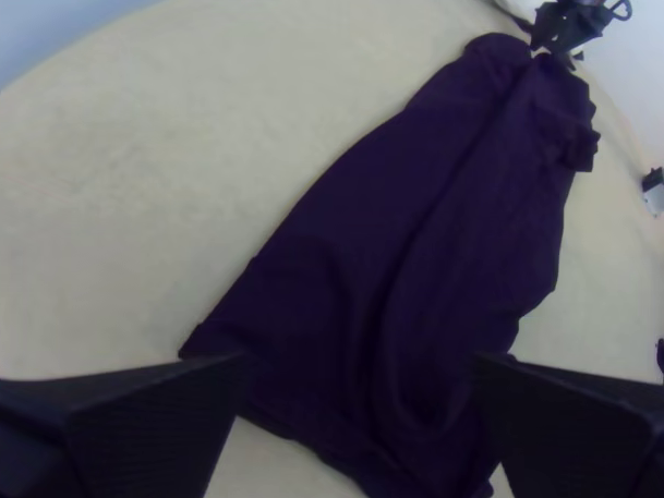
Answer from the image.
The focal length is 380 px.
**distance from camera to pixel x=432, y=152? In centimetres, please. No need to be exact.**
29 centimetres.

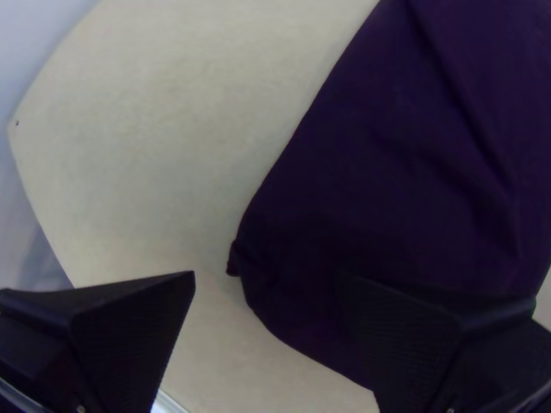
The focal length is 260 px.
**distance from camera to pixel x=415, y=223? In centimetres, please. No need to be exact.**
13 centimetres.

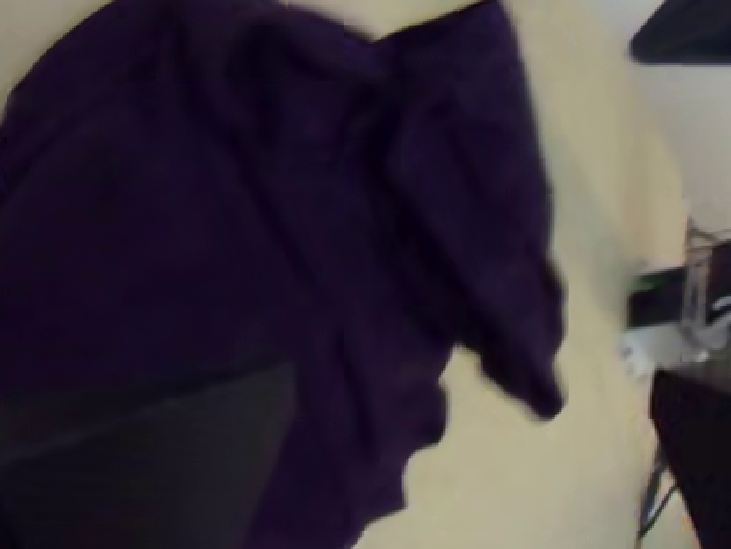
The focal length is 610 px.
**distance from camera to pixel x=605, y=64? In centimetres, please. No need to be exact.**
56 centimetres.

